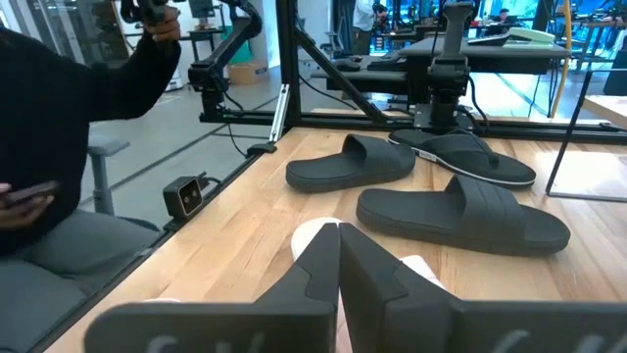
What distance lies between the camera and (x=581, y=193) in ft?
1.544

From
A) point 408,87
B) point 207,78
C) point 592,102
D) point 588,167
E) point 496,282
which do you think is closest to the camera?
point 496,282

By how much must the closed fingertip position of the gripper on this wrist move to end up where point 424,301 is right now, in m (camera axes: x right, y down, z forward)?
(0.010, 0.004, -0.052)

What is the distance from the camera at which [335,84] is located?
79.5 cm

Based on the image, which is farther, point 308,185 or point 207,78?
point 207,78

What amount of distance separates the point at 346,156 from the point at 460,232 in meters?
0.242

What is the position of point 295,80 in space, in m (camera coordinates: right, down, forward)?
(-0.039, -0.239, 0.781)

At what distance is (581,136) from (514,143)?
133mm

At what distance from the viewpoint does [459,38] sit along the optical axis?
2.144 feet

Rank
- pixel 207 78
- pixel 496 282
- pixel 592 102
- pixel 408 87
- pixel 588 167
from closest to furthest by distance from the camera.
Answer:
pixel 496 282
pixel 592 102
pixel 588 167
pixel 207 78
pixel 408 87

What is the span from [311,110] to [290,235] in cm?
55.4

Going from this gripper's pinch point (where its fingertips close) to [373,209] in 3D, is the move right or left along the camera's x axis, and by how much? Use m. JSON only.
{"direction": "right", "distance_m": 0.069}

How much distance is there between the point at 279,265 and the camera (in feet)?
1.180

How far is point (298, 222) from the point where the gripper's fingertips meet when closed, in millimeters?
330

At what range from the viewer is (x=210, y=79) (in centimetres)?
78.2

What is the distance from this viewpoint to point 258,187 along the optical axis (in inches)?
20.84

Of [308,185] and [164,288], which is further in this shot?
[308,185]

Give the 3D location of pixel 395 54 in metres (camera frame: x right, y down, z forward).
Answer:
(0.324, -0.477, 1.221)

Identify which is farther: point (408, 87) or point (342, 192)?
point (408, 87)

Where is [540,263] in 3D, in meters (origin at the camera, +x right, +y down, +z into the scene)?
(0.250, 0.093, 0.343)

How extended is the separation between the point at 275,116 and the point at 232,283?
487 mm

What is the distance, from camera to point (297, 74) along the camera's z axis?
77.5 cm

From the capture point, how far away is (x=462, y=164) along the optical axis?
1.746 ft

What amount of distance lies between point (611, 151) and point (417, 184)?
0.413 meters

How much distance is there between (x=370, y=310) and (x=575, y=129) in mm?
822

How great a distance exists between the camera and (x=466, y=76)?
0.653 m

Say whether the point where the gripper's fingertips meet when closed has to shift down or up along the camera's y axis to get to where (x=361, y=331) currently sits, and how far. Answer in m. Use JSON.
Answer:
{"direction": "down", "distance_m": 0.019}
